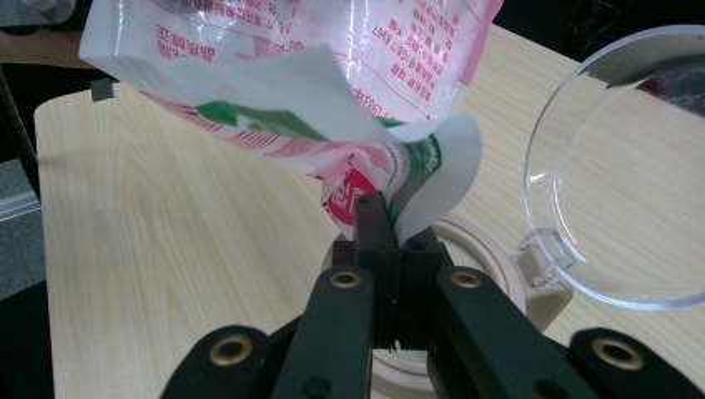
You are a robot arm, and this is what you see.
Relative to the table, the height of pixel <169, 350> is 0.0 cm.
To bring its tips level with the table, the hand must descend 13.1 cm.
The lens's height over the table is 21.8 cm.
